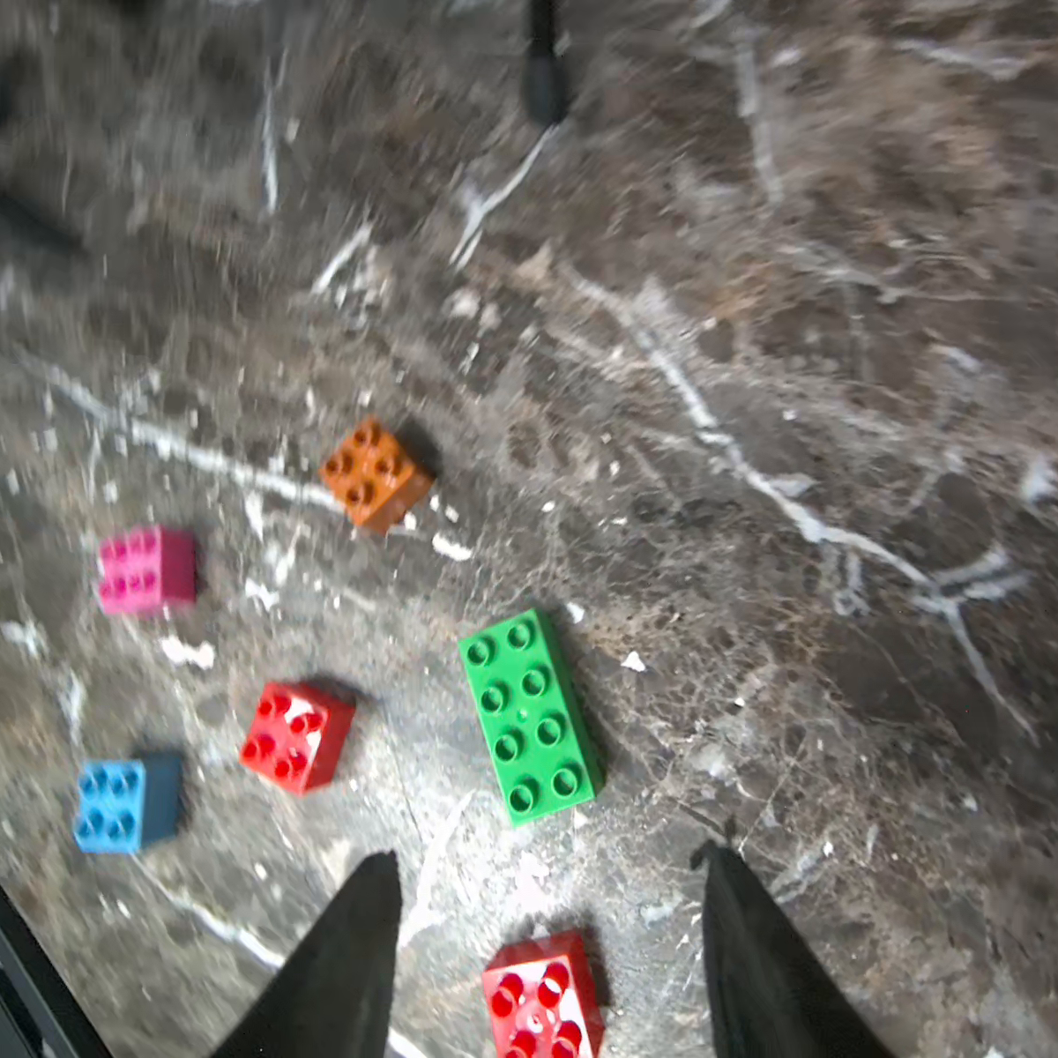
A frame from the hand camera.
As the crow flies, the green brick at <550, 777> to the orange-red lego brick at <374, 475> is 0.128 m.
The orange-red lego brick at <374, 475> has a width of 0.037 m.
Between the green brick at <550, 777> and the pink brick at <151, 556>, the one that lies farther from the camera is the pink brick.
